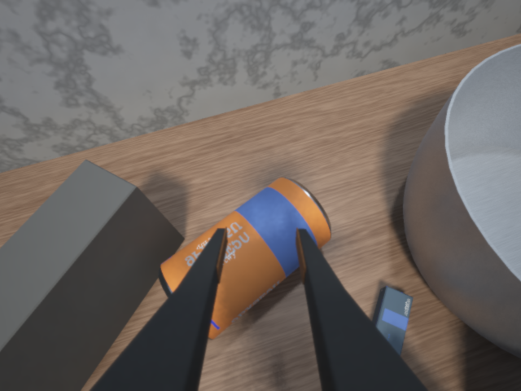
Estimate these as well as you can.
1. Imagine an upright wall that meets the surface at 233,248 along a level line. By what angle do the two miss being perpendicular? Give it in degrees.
0
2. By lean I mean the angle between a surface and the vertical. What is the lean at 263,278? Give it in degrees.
37
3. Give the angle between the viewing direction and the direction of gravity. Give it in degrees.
27
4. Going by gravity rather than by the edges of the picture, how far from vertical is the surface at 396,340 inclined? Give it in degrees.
90
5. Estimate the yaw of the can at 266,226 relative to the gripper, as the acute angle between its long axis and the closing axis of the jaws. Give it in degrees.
39
